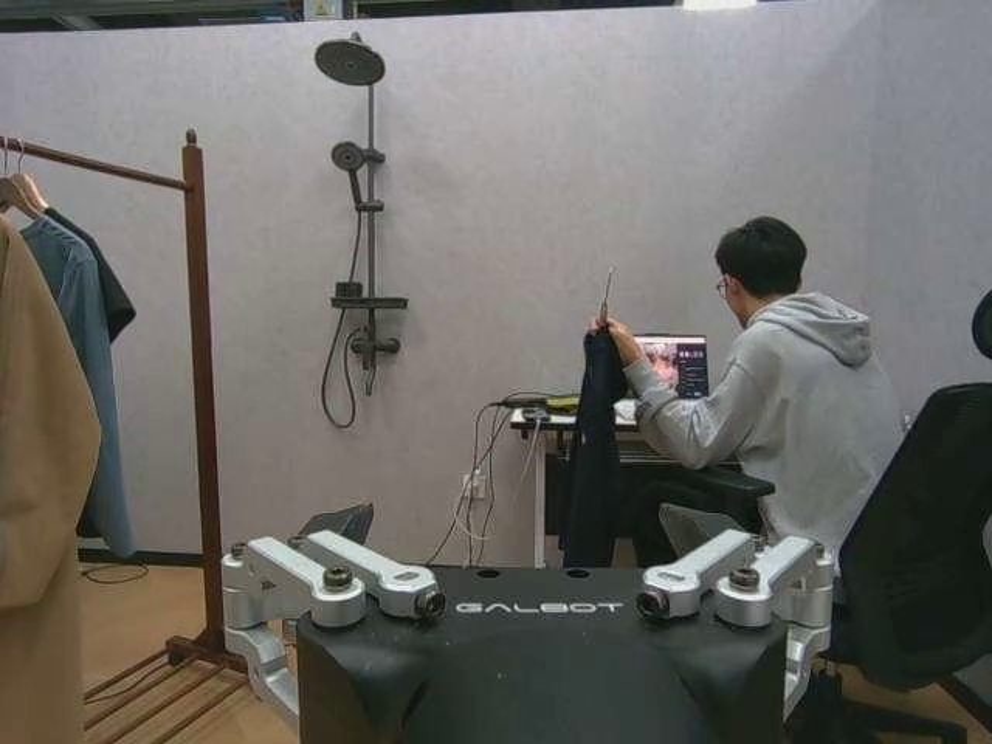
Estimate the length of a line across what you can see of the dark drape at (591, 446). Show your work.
Real span ≈ 9.6 cm
Edges: (572, 445), (617, 449)
Span in pixels = √((617 - 572)² + (449 - 445)²) = 45 px
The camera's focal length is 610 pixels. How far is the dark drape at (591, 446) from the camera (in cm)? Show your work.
Distance = focal length · real span / span in pixels = 610 · 9.6 / 45 = 130.1 cm
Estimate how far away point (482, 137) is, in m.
2.281
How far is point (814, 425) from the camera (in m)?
1.225
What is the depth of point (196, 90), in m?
2.387
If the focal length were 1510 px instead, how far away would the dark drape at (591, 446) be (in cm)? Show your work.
Distance = focal length · real span / span in pixels = 1510 · 9.6 / 45 = 322.1 cm
